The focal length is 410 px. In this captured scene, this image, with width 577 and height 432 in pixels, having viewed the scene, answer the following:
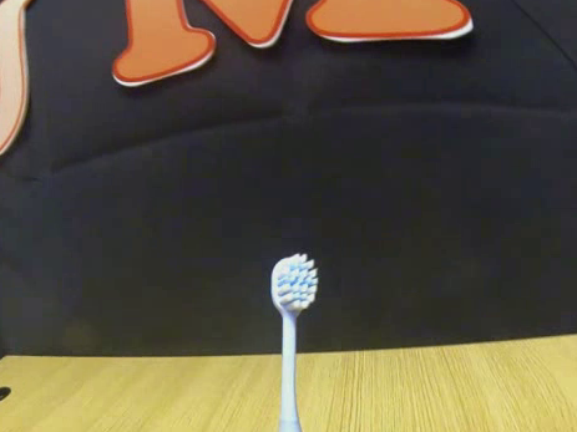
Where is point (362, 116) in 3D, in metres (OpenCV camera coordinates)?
(0.064, -0.105, 0.348)

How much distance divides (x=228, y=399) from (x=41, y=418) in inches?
9.68

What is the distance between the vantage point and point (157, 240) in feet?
1.412

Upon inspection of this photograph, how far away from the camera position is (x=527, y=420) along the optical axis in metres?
0.254

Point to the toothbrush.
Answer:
(293, 382)

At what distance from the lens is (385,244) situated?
37.9cm

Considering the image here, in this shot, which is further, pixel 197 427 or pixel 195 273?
pixel 195 273

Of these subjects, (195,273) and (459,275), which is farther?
(195,273)

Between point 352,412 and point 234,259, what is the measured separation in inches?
8.43

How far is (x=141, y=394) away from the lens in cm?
40.1

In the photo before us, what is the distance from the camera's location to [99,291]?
472mm

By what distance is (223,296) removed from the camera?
0.437m

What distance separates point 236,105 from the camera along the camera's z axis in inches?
14.48

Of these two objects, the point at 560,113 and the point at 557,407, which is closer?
the point at 557,407

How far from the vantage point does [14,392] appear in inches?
16.94

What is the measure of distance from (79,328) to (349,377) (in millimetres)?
395

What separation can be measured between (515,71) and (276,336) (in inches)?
16.35

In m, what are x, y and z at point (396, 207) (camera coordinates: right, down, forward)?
(0.100, -0.012, 0.366)
